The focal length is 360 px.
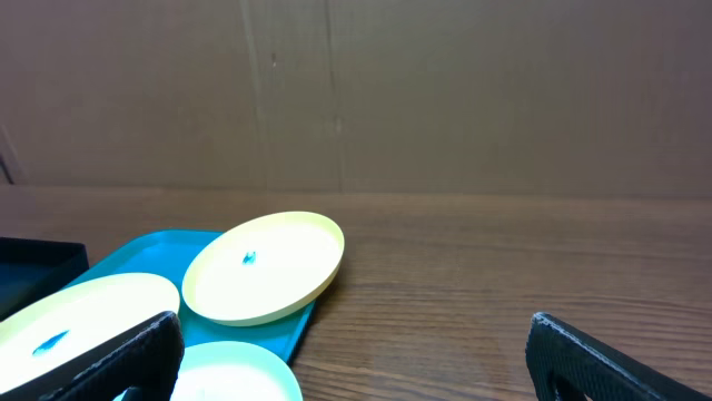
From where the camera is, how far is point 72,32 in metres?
0.661

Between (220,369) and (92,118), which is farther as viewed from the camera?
(92,118)

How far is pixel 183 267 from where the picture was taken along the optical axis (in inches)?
18.24

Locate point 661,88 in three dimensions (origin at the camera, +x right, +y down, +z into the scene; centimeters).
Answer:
(43.1, -15.4, 49.9)

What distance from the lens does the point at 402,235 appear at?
507 millimetres

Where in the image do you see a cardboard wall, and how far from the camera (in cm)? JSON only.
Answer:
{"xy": [356, 89], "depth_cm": 59.2}

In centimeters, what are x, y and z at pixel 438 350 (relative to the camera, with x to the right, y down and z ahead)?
(7.7, 13.5, 32.0)

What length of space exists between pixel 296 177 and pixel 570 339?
0.628 metres

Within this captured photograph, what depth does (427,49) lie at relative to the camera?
1.784 feet

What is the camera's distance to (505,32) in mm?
513

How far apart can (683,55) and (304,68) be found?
1.756 ft

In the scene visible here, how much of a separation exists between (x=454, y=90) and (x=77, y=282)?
571mm

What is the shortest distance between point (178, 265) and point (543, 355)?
1.553 ft

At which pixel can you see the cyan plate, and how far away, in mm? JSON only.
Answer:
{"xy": [235, 377], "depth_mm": 288}

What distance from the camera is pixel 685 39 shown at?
47.1 centimetres

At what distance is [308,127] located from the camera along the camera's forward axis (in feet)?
2.088

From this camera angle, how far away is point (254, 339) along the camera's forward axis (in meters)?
0.341

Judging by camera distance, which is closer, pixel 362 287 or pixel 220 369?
pixel 220 369

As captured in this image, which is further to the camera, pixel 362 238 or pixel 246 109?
pixel 246 109
